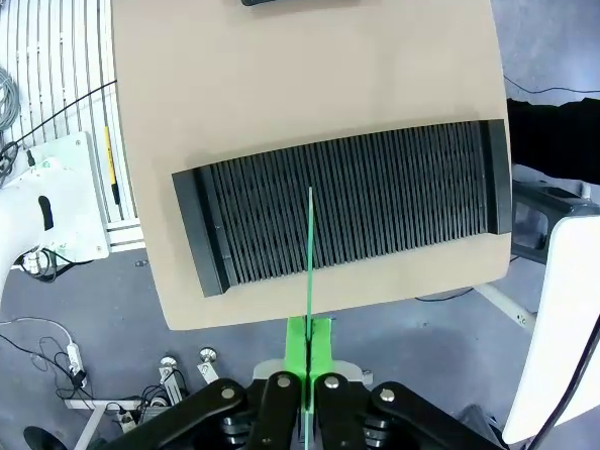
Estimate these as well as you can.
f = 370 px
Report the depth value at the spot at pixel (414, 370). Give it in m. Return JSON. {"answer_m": 1.716}
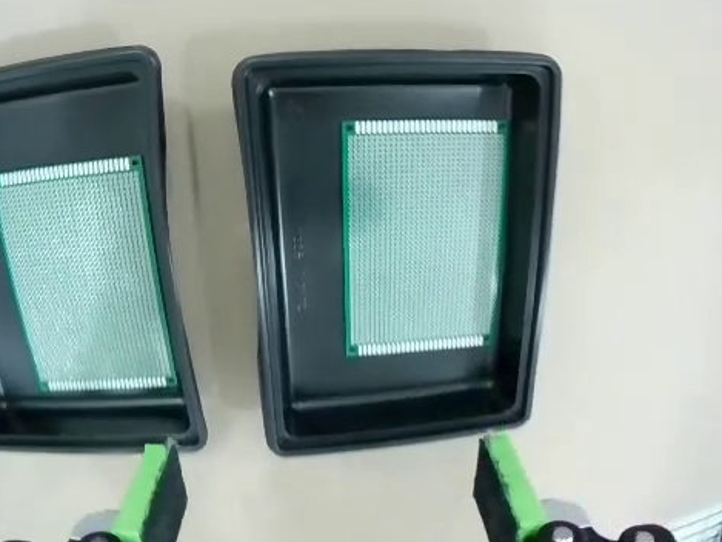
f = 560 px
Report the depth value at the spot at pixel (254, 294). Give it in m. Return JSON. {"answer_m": 0.268}
